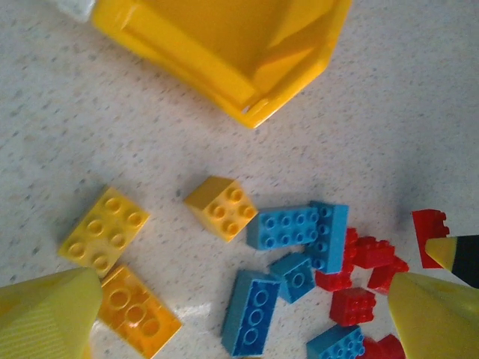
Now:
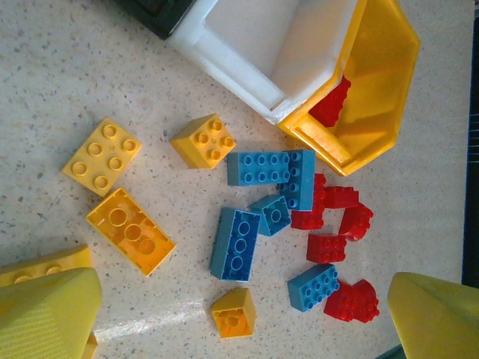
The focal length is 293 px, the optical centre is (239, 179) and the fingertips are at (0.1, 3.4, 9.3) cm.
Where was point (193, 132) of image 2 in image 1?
[209, 203]
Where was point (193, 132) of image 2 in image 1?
[209, 202]
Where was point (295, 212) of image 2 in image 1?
[320, 274]
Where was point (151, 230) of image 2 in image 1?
[156, 310]
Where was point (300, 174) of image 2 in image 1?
[329, 232]
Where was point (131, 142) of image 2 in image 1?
[136, 216]
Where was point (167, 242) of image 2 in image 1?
[173, 321]
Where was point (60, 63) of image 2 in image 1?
[61, 124]
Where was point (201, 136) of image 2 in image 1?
[217, 210]
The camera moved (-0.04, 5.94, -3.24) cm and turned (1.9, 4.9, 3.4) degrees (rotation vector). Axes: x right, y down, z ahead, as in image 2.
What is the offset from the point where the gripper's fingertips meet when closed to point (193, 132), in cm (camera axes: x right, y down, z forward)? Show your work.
Same point in image 1: (209, 203)
Lens distortion: small
Corrected for the turn = (209, 203) rotated by (-1.9, -4.9, -3.4) degrees = (185, 216)
Shift in y = 216 - 132 = 84 px
Pixels from centre = 216 - 179 = 37 px
Depth = (focal length * move down - pixels from centre * move ahead) / shift = (293 * 5.94 - 37 * (-3.24)) / 84 = (1740.42 - (-119.88)) / 84 = 1860.3 / 84 = 22.1 cm
Right of the camera = (x - centre x) * depth / focal length = (193 - 239) * 22.1 / 293 = -3.5 cm
Down from the camera = (y - centre y) * depth / focal length = (132 - 179) * 22.1 / 293 = -3.5 cm
Offset = (right, down, depth) - fingertips = (-3.5, -3.5, 22.1) - (0.1, 3.4, 9.3) = (-3.6, -6.9, 12.8) cm
Would closing now pinch that exact spot? no
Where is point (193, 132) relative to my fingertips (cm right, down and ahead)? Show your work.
Same point in image 1: (209, 202)
Lens distortion: small
Corrected for the turn = (209, 202) rotated by (-1.9, -4.9, -3.4) degrees = (185, 215)
Shift in y = 215 - 132 = 83 px
Pixels from centre = 215 - 179 = 36 px
Depth = (focal length * move down - pixels from centre * move ahead) / shift = (293 * 5.94 - 36 * (-3.24)) / 83 = (1740.42 - (-116.64)) / 83 = 1857.06 / 83 = 22.4 cm
Right of the camera = (x - centre x) * depth / focal length = (193 - 239) * 22.4 / 293 = -3.5 cm
Down from the camera = (y - centre y) * depth / focal length = (132 - 179) * 22.4 / 293 = -3.6 cm
Offset = (right, down, depth) - fingertips = (-3.5, -3.6, 22.4) - (0.1, 3.4, 9.3) = (-3.6, -7.0, 13.1) cm
Would closing now pinch that exact spot? no
